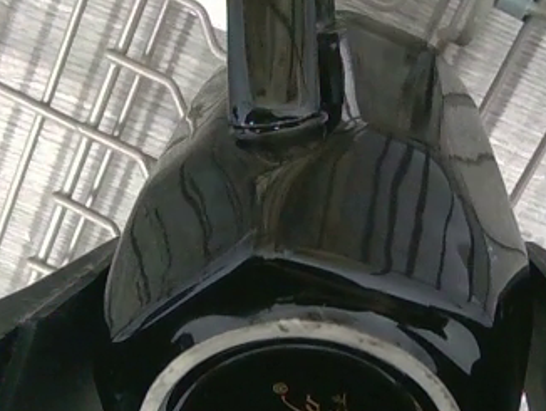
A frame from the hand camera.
camera-to-spot at pixel 20,197 distance (inches) = 11.8
depth order the spot at pixel 96,34 vs the spot at pixel 210,166 - farther = spot at pixel 96,34
the spot at pixel 146,296 z-depth (inches) = 3.6
range to the spot at pixel 173,41 (inches) = 10.5
excess range of the spot at pixel 5,31 relative to the spot at pixel 404,279 (inches) = 7.7
measured distance the spot at pixel 173,41 to the spot at pixel 210,166 (inches) = 7.1
3D dist the spot at pixel 146,296 to the spot at pixel 96,34 (inches) = 8.2
